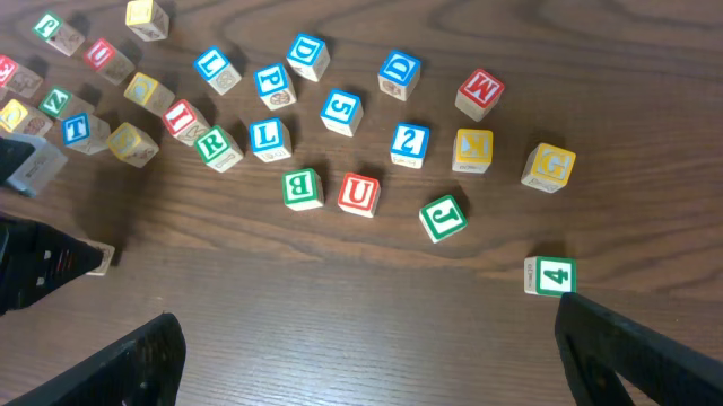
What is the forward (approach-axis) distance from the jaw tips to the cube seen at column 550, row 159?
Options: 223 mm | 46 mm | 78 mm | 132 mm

223 mm

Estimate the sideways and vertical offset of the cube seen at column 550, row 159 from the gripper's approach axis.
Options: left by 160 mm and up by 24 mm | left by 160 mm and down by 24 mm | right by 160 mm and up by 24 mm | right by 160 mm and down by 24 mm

right by 160 mm and down by 24 mm

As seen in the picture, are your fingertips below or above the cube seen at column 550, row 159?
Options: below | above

below

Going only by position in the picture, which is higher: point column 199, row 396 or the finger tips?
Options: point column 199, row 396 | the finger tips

the finger tips

